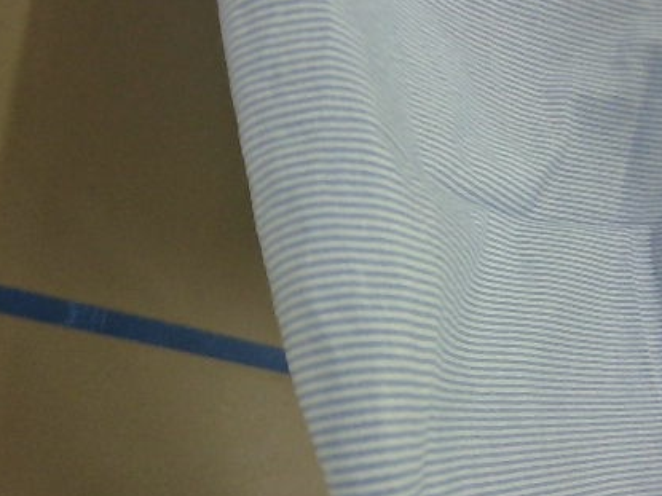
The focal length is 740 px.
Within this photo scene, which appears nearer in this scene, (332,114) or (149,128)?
(332,114)

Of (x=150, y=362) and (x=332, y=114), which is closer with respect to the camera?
(x=332, y=114)

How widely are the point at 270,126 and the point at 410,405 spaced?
0.260 ft

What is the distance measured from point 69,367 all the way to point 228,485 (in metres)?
0.076

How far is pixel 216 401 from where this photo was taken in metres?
0.282

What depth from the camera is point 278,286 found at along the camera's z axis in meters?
0.185

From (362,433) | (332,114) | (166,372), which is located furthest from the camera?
(166,372)

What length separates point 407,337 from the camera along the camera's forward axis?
181mm

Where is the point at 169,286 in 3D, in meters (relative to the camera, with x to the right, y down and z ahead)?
(-0.059, 0.014, 0.273)

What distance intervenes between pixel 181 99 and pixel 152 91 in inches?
0.41

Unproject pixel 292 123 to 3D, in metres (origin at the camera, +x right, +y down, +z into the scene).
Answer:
(-0.010, -0.032, 0.192)

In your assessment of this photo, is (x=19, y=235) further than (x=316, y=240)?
Yes

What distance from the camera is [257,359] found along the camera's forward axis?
0.937 feet

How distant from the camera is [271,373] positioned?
28.8cm

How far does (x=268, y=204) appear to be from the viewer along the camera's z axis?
19.0cm

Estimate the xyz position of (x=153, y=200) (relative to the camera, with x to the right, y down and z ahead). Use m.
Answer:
(-0.064, -0.017, 0.269)

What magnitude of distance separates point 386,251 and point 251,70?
0.197 ft

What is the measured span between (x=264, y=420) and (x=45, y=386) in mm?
81

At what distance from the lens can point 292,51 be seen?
0.647ft

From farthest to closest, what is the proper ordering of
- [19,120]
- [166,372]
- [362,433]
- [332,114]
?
[166,372]
[19,120]
[332,114]
[362,433]

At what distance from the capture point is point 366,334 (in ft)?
0.572

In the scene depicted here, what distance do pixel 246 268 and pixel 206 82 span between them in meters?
0.070

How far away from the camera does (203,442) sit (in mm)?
282
